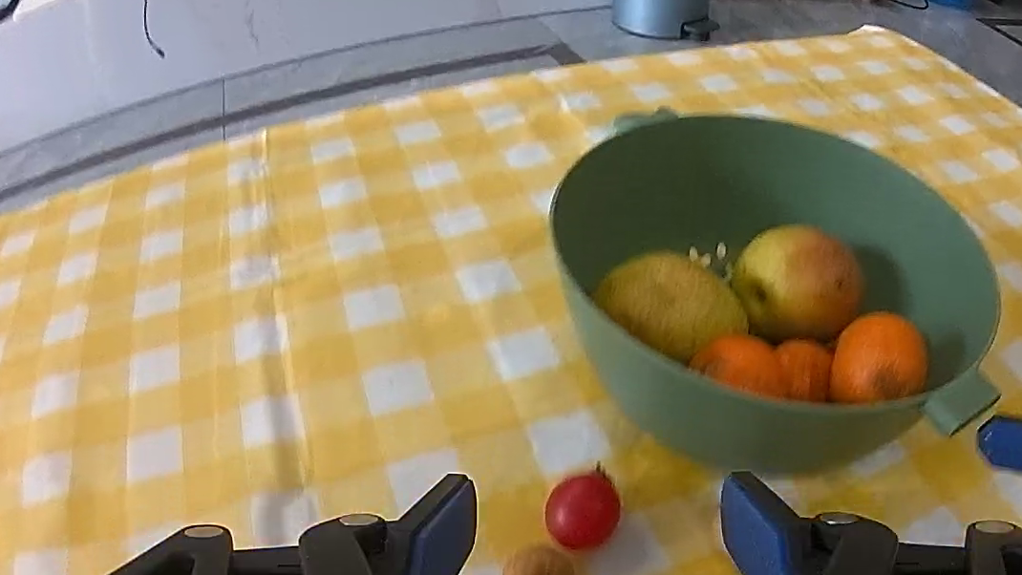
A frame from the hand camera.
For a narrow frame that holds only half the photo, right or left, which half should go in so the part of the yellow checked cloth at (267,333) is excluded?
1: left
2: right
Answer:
2: right
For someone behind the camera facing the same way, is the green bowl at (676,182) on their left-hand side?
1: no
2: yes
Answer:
1: no
